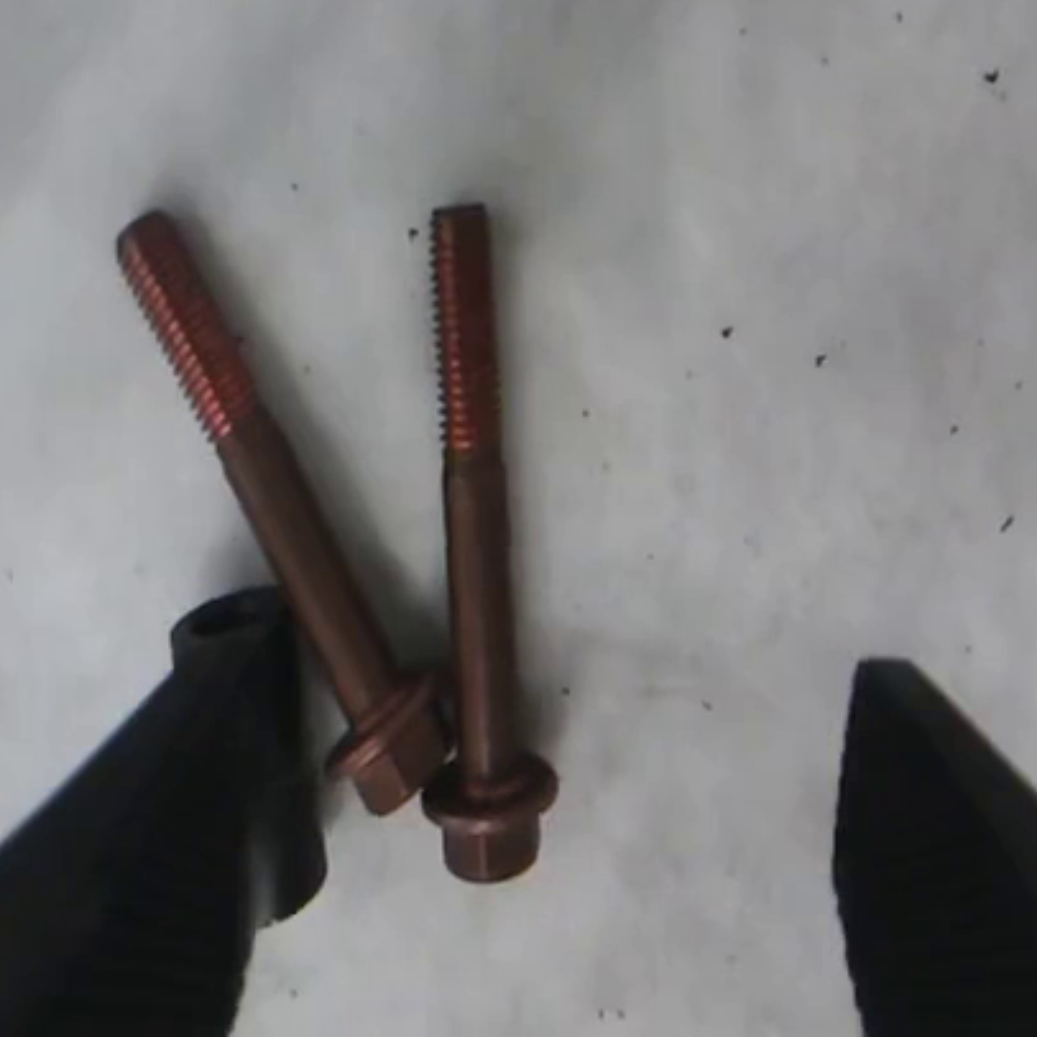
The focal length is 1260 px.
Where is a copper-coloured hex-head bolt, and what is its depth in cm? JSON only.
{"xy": [392, 749], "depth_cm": 16.9}
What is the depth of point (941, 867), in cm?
9.3
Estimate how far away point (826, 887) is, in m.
0.200
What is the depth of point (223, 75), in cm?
17.3
